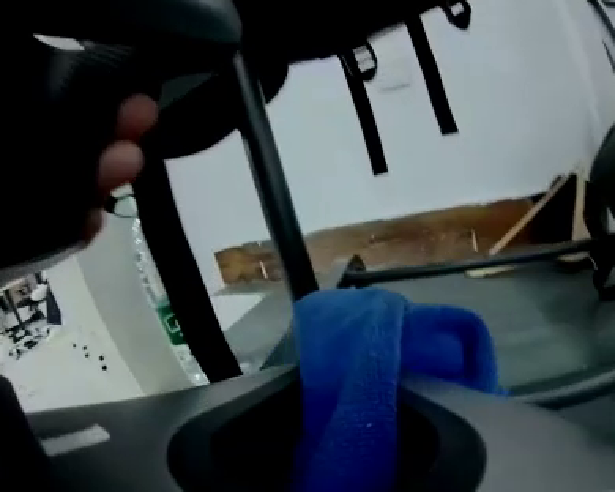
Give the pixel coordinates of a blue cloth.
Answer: (363, 377)
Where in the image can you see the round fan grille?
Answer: I can't answer that: there isn't a round fan grille in the photo.
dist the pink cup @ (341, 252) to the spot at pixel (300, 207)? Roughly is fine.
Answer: I'd need a view that shows the pink cup, and this one doesn't.
